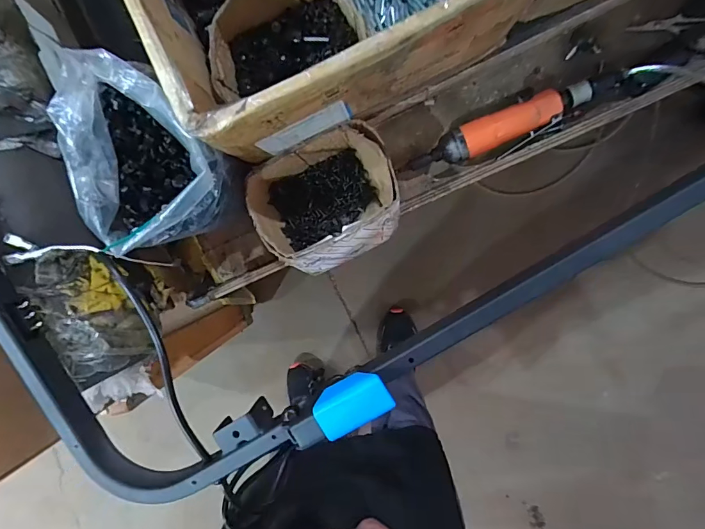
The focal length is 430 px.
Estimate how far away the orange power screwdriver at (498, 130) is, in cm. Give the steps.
Edge pixels: (406, 168), (592, 87)
True span parallel to the image plane: about 25.1 cm
Apparent span = sqrt((592 - 406)^2 + (168 - 87)^2) = 203 px
Depth = focal length * true span / apparent span = 430 * 25.1 / 203 = 53.2 cm
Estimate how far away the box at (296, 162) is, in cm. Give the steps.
Edge pixels: (258, 235), (393, 169)
True span parallel to the image plane: about 18.7 cm
Apparent span = sqrt((393 - 258)^2 + (235 - 169)^2) = 150 px
Depth = focal length * true span / apparent span = 430 * 18.7 / 150 = 53.6 cm
